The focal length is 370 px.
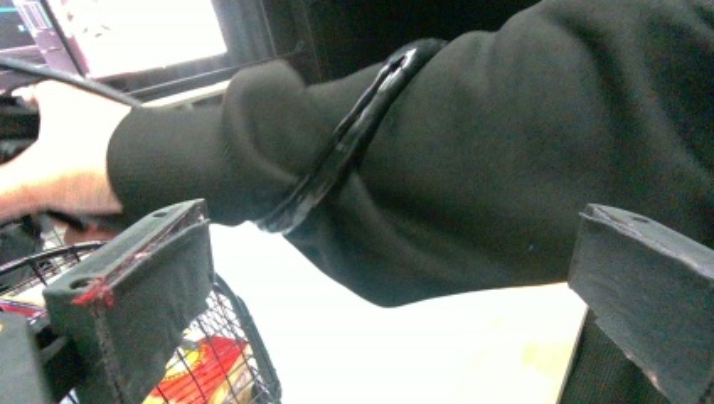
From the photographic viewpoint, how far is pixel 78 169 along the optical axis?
172mm

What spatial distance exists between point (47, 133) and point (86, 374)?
0.184 metres

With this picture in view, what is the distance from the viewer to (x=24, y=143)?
0.638ft

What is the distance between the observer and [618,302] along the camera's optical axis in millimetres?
74

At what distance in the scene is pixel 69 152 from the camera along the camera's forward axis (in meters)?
0.177

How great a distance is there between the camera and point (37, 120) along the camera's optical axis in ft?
0.645

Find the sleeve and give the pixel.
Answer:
[438,160]

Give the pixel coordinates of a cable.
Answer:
(354, 142)

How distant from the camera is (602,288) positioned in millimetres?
78

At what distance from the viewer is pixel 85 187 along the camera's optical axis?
173mm

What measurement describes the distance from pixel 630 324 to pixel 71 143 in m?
0.229

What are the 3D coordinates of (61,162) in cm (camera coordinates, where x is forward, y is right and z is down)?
(17.5, -14.3, -1.9)

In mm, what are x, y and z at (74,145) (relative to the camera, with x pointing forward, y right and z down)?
(178, -138, -28)

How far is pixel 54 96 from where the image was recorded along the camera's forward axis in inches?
7.78
